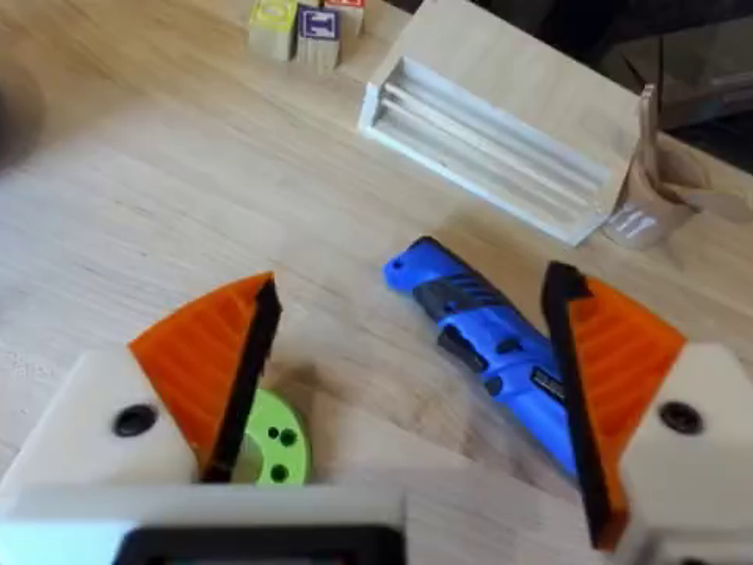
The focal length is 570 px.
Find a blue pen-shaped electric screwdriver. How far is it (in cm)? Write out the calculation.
Position in the image: (490, 336)
Edge pixels: (477, 373), (528, 324)
Apparent size = √((528 - 477)² + (373 - 324)²) = 71 px
Real size ≈ 4.4 cm
Distance from the camera = focal length · real size / apparent size = 570 · 4.4 / 71 = 35.3 cm
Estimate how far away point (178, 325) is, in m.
0.148
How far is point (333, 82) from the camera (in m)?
0.460
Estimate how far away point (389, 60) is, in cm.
41.4
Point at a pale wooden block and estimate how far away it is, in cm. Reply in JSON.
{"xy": [273, 47], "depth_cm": 44.6}
